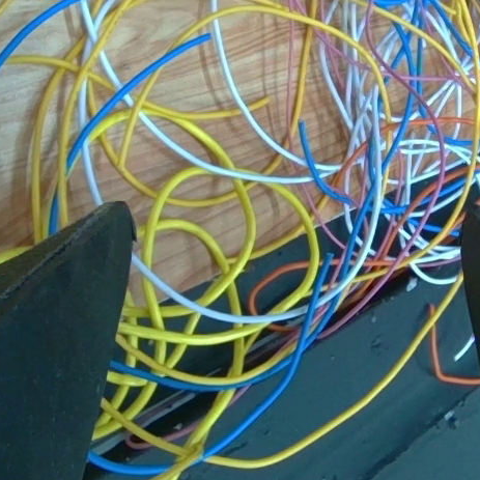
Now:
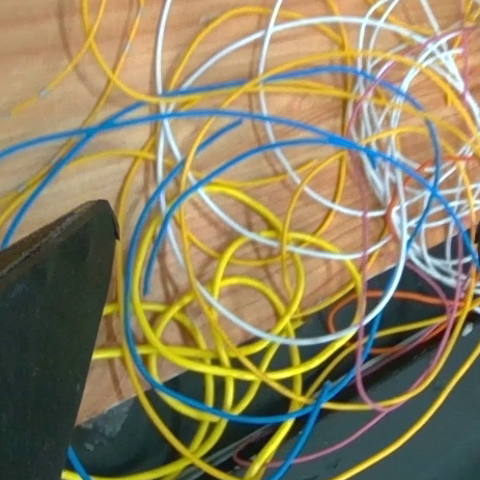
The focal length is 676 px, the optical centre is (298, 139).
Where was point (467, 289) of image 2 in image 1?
[416, 243]
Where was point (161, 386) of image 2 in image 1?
hidden
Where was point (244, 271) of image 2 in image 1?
[181, 213]
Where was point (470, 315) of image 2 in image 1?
[415, 268]
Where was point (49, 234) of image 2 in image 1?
on the gripper
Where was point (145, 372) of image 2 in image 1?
hidden
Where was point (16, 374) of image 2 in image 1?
on the gripper
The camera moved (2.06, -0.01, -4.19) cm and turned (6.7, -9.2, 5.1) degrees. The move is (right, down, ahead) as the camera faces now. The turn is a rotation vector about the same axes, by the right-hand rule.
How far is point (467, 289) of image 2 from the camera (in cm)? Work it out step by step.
In image 1: (416, 243)
Lens distortion: small
Without the rotation = (416, 243) rotated by (-6.7, 9.2, -5.1) degrees = (550, 316)
Parallax in x = 550 - 467 = 83 px
Pixels from centre = 550 - 298 = 252 px
Depth = (focal length * move right - pixels from centre * move ahead) / parallax = (676 * 2.06 - 252 * (-4.19)) / 83 = (1392.56 - (-1055.88)) / 83 = 2448.44 / 83 = 29.5 cm
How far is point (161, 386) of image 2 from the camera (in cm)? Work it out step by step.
In image 1: hidden, so can't triangulate
Estimated depth ~ 21.8 cm
